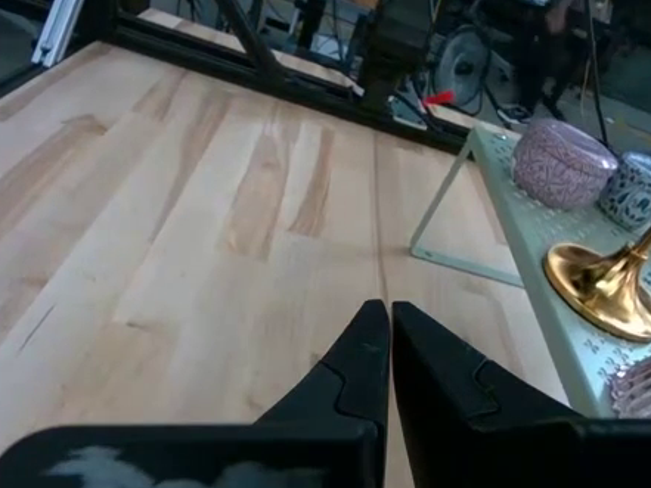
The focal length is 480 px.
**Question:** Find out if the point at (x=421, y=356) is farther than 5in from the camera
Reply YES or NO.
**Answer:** NO

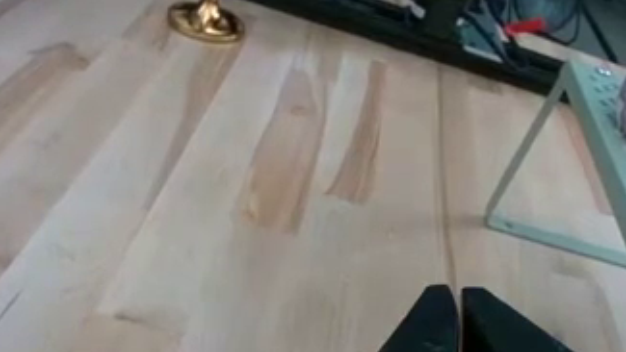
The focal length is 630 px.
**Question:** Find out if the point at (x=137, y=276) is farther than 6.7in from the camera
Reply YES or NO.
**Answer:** YES

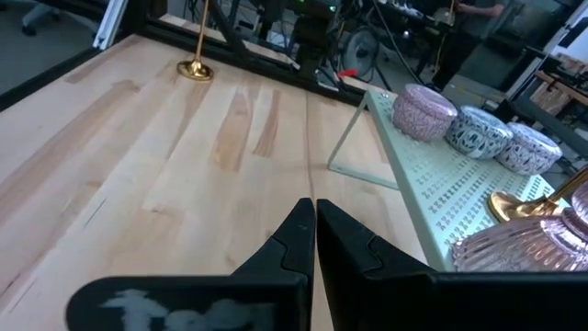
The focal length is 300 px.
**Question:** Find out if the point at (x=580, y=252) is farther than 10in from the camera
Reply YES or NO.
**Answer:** NO

